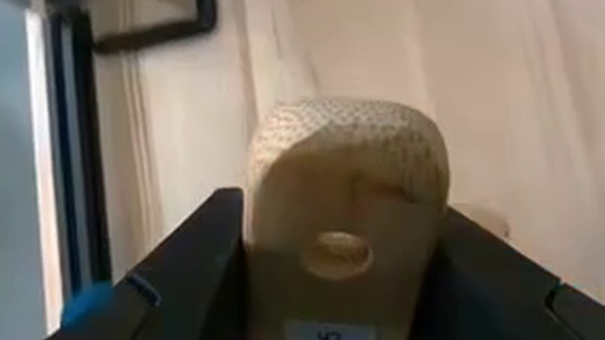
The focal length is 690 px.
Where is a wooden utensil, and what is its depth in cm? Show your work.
Pixel: (347, 182)
Edge pixels: (250, 291), (412, 303)
Span in pixels = sqrt((412 - 250)^2 + (303 - 291)^2) = 162 px
True span ≈ 2.0 cm
Depth = focal length * true span / span in pixels = 690 * 2.0 / 162 = 8.5 cm
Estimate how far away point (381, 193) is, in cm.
7.9
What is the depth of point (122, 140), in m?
0.391
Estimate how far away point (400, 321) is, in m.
0.087
